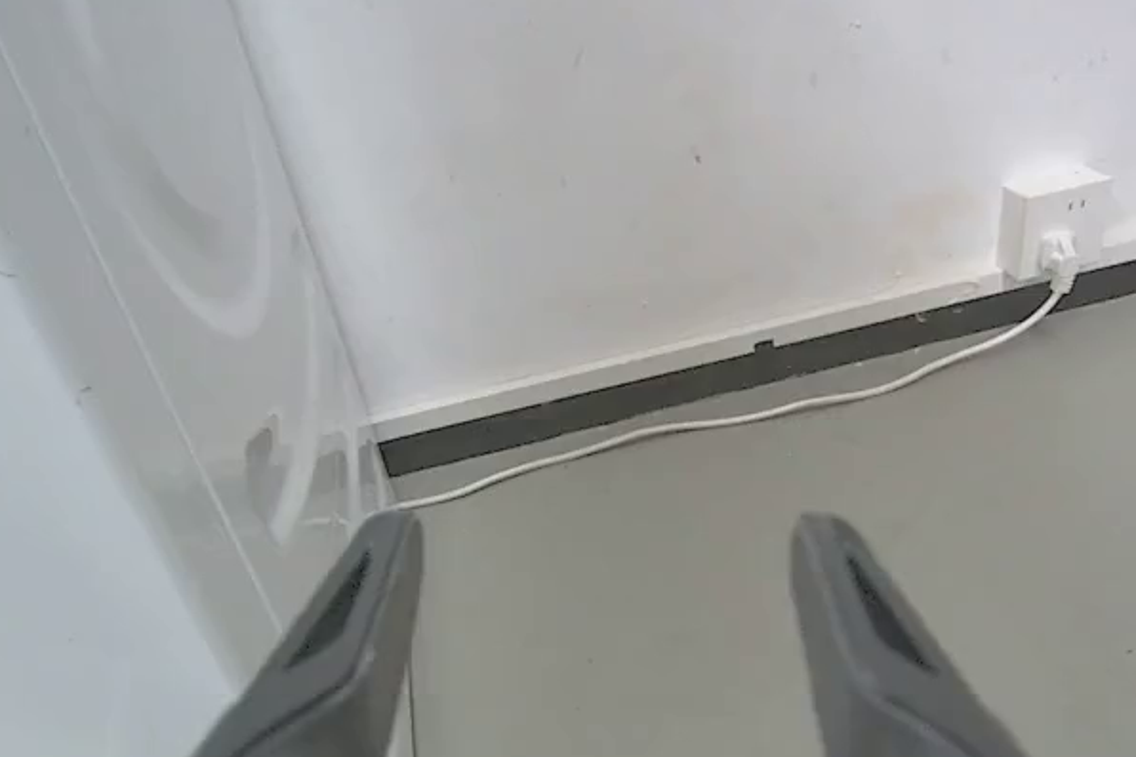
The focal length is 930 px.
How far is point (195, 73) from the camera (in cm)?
49.8
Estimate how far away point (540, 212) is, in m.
0.830
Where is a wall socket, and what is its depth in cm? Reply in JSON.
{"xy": [1056, 203], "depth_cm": 87.6}
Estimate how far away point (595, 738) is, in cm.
66.1
